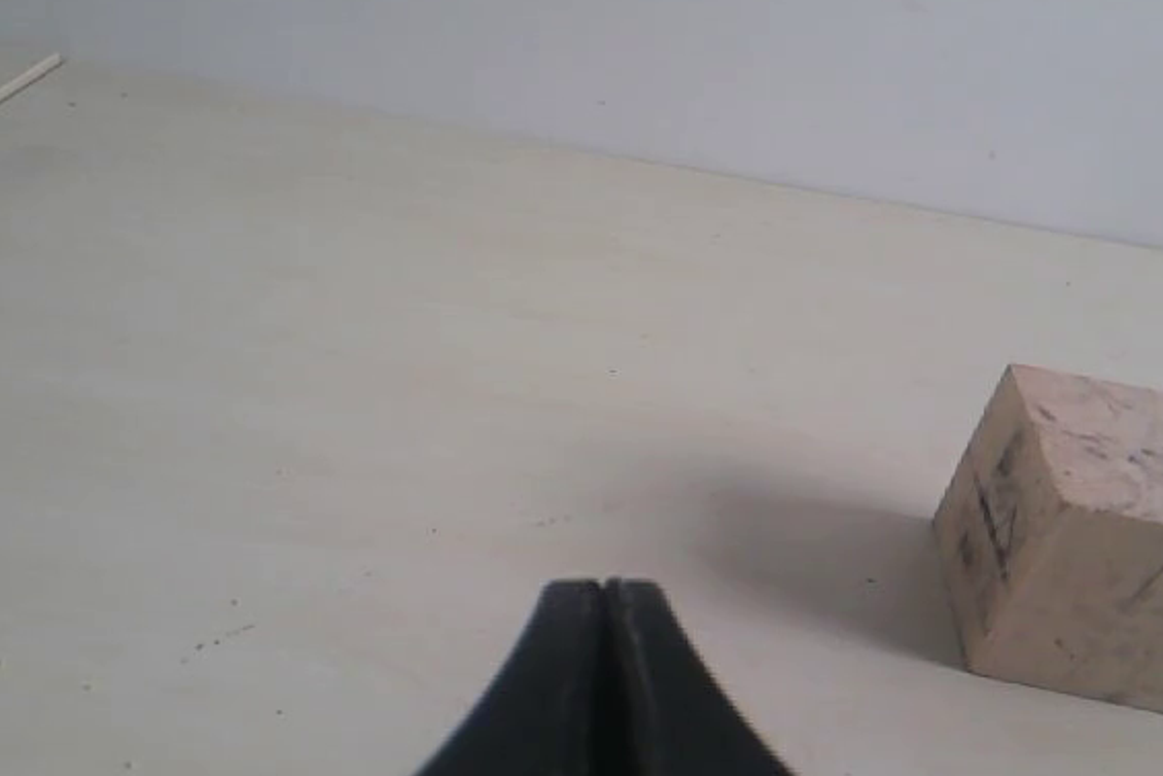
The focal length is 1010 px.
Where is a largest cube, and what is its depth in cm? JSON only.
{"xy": [1098, 556], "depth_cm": 30.5}
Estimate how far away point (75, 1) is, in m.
0.663
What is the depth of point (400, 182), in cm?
59.6
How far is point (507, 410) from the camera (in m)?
0.431
